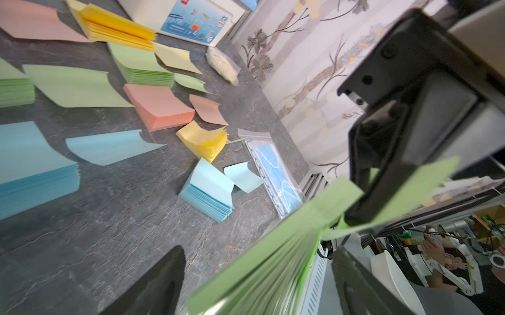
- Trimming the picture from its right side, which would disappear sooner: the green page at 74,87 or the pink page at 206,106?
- The pink page
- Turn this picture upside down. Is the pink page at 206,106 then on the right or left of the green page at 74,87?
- Left
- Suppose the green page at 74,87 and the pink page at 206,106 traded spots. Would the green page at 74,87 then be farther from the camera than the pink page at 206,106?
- Yes
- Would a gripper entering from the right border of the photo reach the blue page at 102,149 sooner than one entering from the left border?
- No
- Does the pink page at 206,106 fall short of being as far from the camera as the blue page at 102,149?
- No
